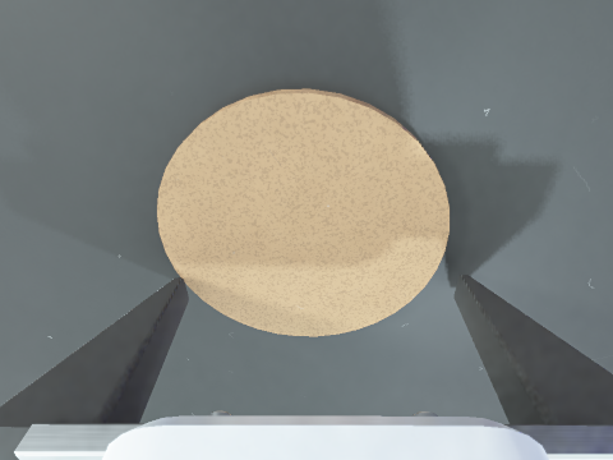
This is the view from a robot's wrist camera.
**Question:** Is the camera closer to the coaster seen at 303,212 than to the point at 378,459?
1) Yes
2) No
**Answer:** 2

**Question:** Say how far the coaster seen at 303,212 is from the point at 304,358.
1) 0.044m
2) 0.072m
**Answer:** 2

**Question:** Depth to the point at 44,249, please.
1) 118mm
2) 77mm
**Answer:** 1

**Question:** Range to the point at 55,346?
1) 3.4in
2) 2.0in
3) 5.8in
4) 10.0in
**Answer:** 3

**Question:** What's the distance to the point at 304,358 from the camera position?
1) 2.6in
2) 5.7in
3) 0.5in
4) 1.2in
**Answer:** 2

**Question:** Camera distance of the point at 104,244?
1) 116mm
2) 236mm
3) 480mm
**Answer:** 1

